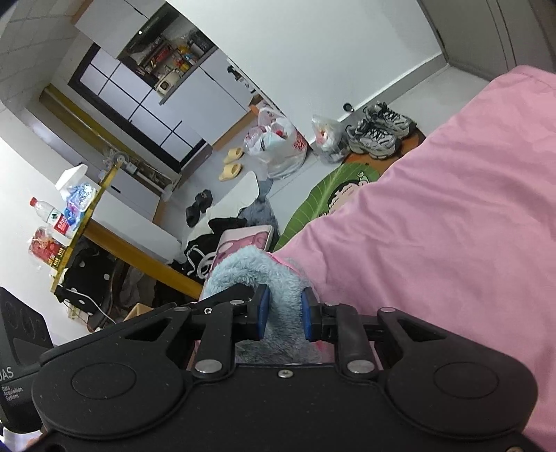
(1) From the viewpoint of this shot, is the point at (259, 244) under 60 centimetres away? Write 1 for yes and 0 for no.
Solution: 0
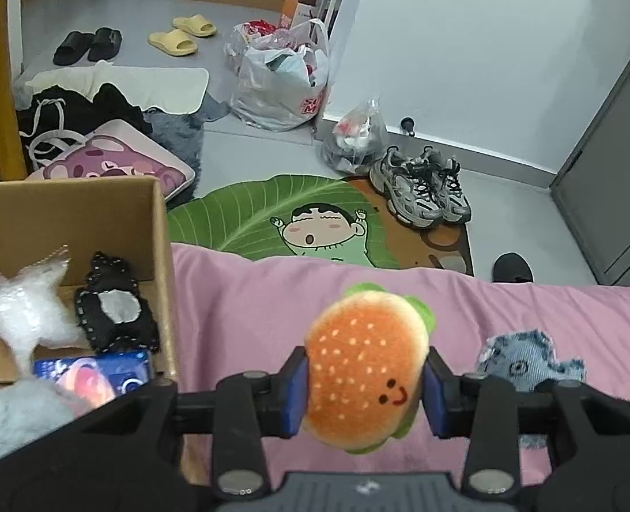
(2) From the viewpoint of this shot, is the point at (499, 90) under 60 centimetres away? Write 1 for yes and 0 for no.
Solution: 0
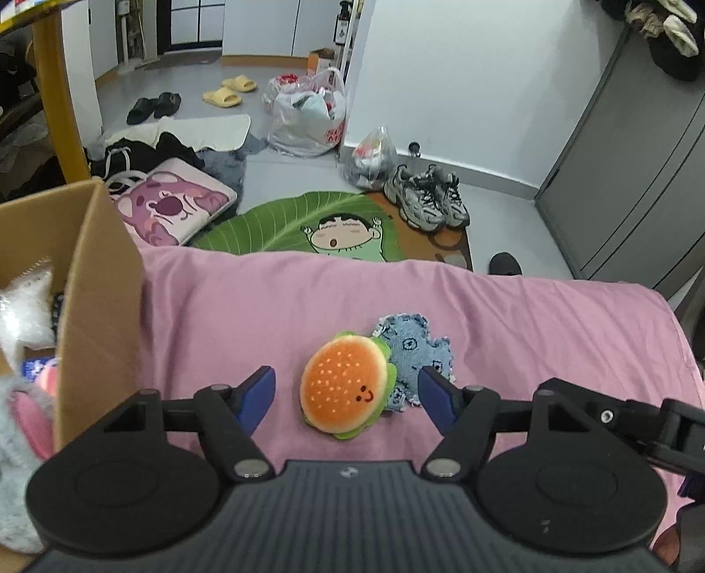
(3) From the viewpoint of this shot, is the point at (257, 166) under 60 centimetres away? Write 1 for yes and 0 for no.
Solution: 0
